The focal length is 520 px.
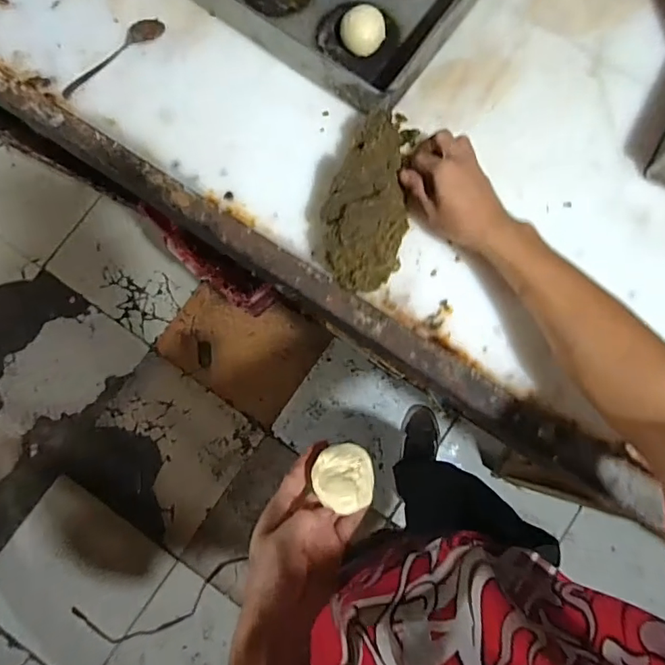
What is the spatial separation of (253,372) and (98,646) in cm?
79.2

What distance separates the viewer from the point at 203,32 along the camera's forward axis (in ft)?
1.890

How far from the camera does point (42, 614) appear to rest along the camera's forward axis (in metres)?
1.324

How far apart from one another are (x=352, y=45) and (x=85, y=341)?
114.8 cm

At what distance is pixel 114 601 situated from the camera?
4.370ft

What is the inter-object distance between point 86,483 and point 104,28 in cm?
115.7

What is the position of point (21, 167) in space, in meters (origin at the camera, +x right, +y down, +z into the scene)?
(-0.865, -0.459, 1.447)

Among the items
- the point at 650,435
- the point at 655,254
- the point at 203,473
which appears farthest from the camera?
the point at 203,473

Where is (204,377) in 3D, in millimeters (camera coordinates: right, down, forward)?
(-347, 122, 1406)

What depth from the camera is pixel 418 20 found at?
0.580 metres

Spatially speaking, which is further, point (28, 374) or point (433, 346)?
point (28, 374)

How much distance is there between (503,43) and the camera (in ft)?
1.915

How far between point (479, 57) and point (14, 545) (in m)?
1.502

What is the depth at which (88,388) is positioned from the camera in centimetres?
140.2

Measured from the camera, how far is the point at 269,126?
56.0 cm

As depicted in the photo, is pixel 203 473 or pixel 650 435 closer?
pixel 650 435

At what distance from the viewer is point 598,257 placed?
530 millimetres

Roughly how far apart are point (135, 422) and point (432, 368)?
3.568 feet

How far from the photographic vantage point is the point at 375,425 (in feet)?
4.547

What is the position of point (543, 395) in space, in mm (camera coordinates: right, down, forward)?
(205, 61, 507)

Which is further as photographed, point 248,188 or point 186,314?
point 186,314

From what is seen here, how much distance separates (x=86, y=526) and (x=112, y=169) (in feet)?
3.665

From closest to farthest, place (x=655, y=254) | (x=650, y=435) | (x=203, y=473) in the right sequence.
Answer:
(x=650, y=435), (x=655, y=254), (x=203, y=473)
